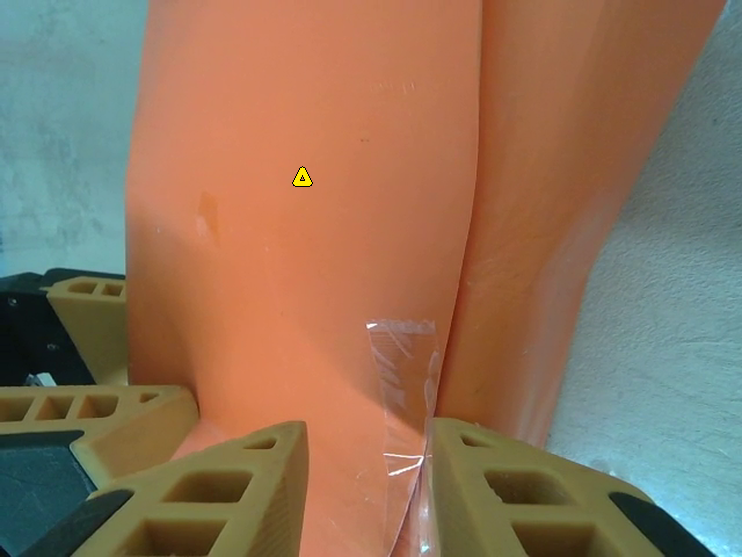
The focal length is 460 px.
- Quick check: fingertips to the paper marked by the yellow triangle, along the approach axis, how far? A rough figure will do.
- About 3 cm
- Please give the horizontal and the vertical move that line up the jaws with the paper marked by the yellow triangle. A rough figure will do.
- 2 cm left, then 5 cm up
